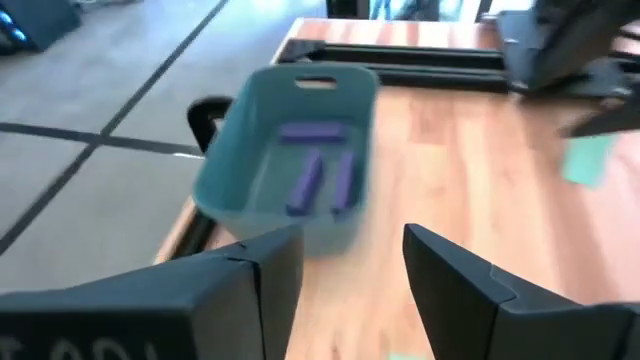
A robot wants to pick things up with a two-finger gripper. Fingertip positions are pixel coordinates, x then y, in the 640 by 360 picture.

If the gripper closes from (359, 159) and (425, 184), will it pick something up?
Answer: No

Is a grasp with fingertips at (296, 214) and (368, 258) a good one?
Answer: Yes

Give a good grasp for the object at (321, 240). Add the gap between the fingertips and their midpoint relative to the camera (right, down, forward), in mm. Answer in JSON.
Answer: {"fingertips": [[349, 191], [382, 206]], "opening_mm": 33, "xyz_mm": [37, 13, 286]}

